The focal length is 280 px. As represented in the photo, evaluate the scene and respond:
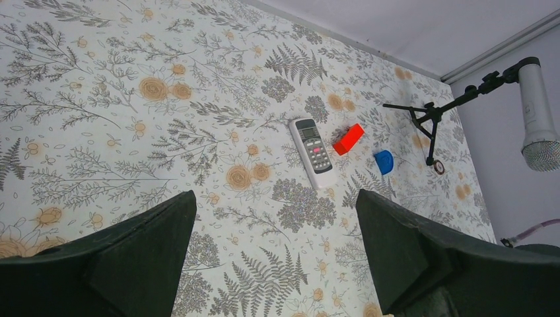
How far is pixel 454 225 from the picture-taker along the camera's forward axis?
26.82 inches

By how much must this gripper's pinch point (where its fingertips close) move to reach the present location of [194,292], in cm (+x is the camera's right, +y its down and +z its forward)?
(-10.9, 14.8, 21.1)

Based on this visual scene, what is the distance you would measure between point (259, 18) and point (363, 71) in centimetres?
28.2

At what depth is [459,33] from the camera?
0.747 m

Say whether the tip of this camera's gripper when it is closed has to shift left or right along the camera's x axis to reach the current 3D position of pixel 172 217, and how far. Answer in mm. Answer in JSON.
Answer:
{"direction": "left", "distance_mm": 42}

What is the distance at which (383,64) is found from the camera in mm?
753

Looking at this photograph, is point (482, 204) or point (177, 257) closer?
point (177, 257)

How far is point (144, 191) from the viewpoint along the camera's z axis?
0.369m

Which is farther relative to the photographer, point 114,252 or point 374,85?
point 374,85

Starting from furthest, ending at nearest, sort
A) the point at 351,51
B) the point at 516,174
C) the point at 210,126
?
the point at 516,174
the point at 351,51
the point at 210,126

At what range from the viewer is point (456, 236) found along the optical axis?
8.6cm

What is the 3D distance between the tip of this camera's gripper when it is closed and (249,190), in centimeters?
29.9

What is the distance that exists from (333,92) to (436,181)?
0.349 meters

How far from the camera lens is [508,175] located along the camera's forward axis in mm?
766

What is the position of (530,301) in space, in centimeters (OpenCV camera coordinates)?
(4.6, 2.6, 5.2)

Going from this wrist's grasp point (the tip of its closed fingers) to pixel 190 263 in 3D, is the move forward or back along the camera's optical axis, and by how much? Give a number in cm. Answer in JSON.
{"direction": "forward", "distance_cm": 22.0}

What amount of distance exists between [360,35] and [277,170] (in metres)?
0.469

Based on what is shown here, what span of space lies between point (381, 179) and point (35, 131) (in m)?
0.575

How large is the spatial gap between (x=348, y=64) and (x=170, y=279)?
0.659m

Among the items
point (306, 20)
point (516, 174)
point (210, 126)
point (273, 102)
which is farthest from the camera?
point (516, 174)

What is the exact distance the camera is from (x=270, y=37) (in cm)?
57.4

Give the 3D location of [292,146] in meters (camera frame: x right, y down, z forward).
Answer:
(0.020, -0.026, 0.512)

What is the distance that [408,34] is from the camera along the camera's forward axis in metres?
0.736

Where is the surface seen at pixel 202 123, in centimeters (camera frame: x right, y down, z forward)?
(-12.2, -5.8, 44.0)

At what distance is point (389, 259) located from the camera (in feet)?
0.354

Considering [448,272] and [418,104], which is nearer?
[448,272]

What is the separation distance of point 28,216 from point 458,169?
0.894m
